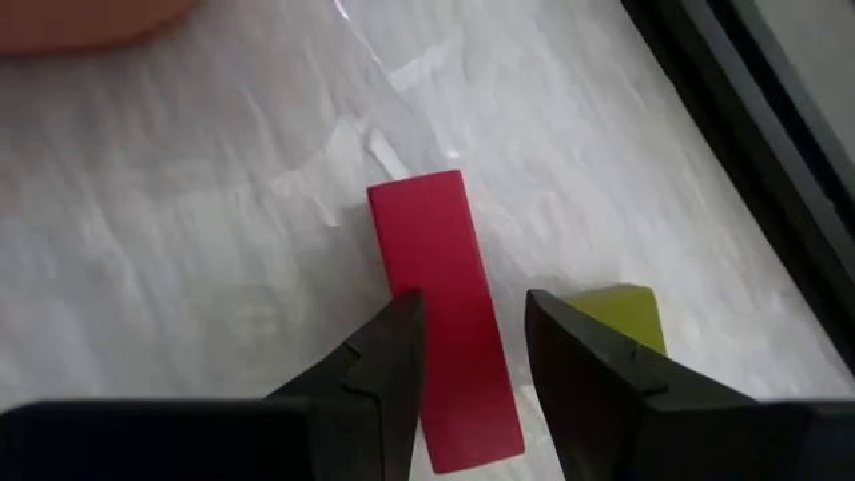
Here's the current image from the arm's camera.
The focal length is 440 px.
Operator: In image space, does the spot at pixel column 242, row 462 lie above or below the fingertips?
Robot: Below
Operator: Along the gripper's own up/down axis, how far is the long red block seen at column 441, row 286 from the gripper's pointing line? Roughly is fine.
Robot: Up: 9 mm
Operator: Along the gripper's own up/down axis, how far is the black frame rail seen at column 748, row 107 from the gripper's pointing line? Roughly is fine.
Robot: Up: 48 mm
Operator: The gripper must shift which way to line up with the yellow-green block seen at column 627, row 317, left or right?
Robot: Right
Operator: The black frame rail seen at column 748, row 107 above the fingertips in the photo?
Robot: Yes
